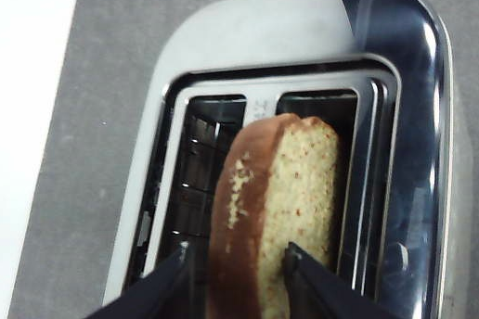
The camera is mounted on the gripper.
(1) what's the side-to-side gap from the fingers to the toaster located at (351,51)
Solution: Right 4.6 cm
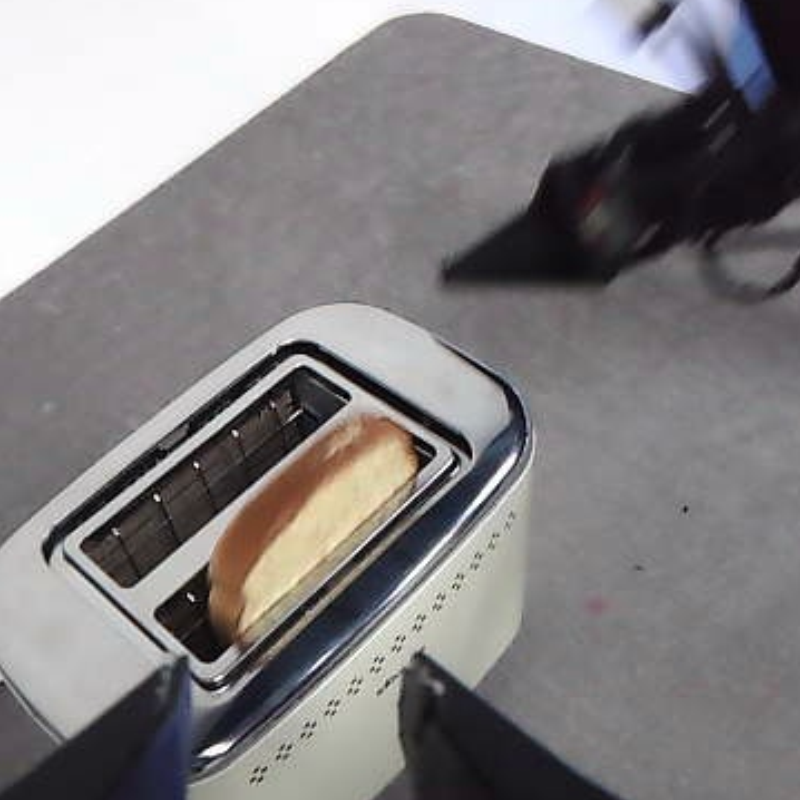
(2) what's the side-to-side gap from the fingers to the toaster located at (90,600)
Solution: Left 8.9 cm
